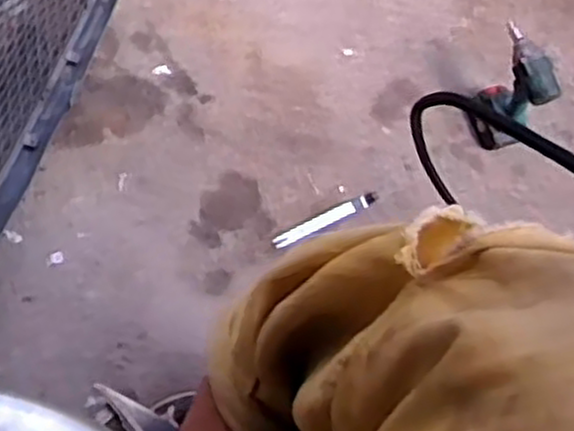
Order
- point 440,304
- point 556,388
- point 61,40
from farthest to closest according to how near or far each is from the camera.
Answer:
point 61,40 > point 440,304 > point 556,388

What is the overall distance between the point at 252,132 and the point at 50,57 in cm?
48.9

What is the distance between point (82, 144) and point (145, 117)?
0.500 ft

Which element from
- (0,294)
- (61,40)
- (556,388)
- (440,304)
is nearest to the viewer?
(556,388)

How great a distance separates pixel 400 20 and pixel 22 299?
107.0 cm

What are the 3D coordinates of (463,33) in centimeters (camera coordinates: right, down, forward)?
(41.4, -43.1, 182.5)

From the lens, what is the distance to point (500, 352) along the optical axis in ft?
0.70

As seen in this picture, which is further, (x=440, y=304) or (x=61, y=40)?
(x=61, y=40)

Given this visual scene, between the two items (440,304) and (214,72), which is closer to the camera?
(440,304)

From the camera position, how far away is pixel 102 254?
1.58 metres

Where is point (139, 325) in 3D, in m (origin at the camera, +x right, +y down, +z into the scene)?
(-0.298, 0.221, 1.537)

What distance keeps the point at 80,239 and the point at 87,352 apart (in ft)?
0.77

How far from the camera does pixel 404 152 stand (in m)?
1.74

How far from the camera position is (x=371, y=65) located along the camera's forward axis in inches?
70.01

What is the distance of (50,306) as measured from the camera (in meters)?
1.54

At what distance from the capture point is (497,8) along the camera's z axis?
1891 mm

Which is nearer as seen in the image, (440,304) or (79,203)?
(440,304)

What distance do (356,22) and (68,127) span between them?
0.72 meters

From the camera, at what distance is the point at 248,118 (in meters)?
1.71

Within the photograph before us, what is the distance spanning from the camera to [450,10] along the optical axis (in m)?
1.90

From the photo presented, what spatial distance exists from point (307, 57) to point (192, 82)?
276mm

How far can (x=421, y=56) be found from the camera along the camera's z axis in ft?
5.98

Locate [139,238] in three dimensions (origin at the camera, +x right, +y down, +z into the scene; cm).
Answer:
(-31.1, 4.8, 159.3)
